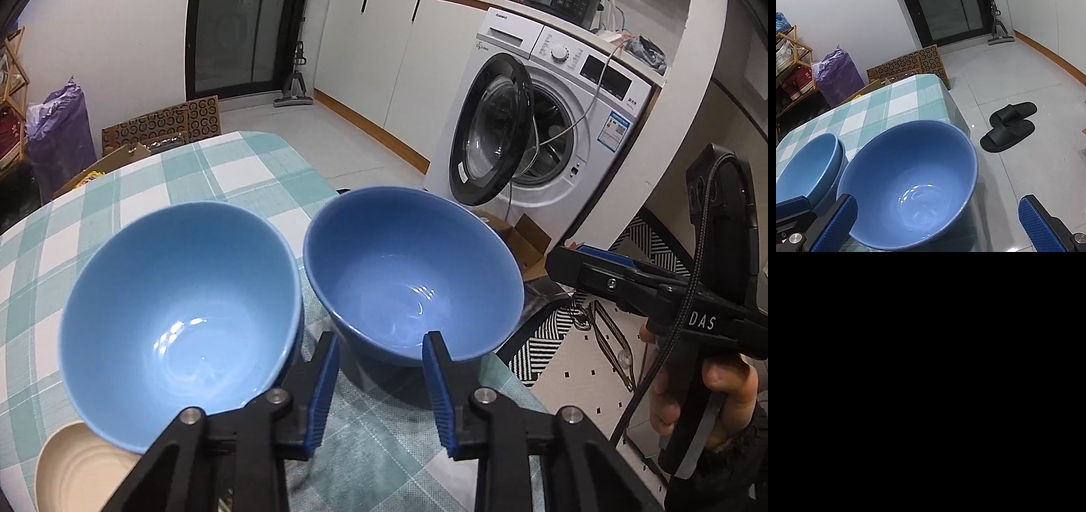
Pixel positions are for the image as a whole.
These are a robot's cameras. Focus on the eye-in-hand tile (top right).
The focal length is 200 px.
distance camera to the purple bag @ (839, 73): 1.007 metres
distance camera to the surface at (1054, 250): 0.058 metres
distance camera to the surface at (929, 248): 0.211 metres
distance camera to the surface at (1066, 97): 0.933 metres
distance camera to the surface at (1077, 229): 0.463 metres
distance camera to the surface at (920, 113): 0.435 metres
